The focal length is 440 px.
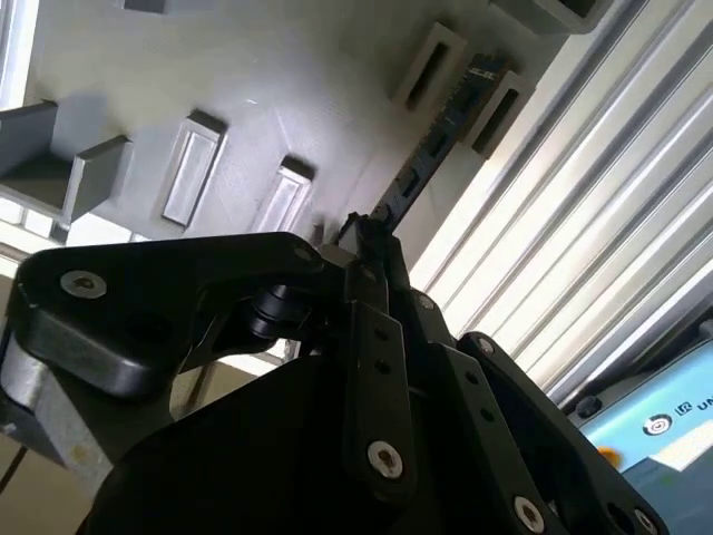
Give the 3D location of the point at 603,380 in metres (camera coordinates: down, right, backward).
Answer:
(0.079, 0.171, -0.302)

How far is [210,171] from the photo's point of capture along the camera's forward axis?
0.712 feet

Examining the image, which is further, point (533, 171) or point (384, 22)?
point (533, 171)

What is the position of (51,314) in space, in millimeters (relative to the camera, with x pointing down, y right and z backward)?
(7, -45, -64)

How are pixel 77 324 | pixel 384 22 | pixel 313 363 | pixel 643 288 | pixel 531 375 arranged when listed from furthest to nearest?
pixel 531 375 → pixel 643 288 → pixel 384 22 → pixel 313 363 → pixel 77 324

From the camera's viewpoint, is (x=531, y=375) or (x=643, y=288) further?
(x=531, y=375)

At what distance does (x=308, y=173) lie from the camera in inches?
8.68

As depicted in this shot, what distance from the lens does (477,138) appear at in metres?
0.197

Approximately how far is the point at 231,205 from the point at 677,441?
31.5 centimetres

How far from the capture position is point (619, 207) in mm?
242

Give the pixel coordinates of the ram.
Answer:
(429, 151)

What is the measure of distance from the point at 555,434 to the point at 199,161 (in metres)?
0.187

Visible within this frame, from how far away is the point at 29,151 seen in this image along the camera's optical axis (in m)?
0.197

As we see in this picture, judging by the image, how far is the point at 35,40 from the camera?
192mm

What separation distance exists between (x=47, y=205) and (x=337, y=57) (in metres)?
0.142

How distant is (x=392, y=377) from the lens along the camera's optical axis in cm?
8.1

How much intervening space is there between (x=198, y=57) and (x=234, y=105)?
0.024 metres

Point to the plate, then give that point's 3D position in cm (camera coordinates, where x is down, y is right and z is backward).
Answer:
(280,90), at (-8.1, -3.5, -20.2)

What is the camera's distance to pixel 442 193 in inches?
8.97
